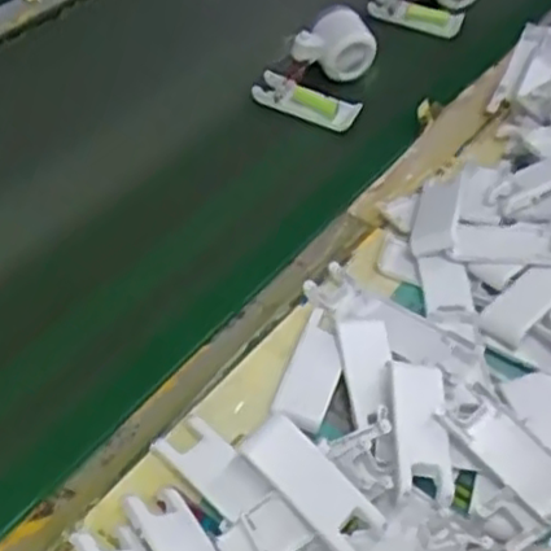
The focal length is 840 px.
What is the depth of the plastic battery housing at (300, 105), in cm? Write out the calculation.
Opposite edges: (254, 84), (355, 121)
Physical size ≈ 10.7 cm
Size in pixels = sqrt((355 - 254)^2 + (121 - 84)^2) = 108 px
Distance from the camera = focal length * physical size / size in pixels = 840 * 10.7 / 108 = 83.2 cm
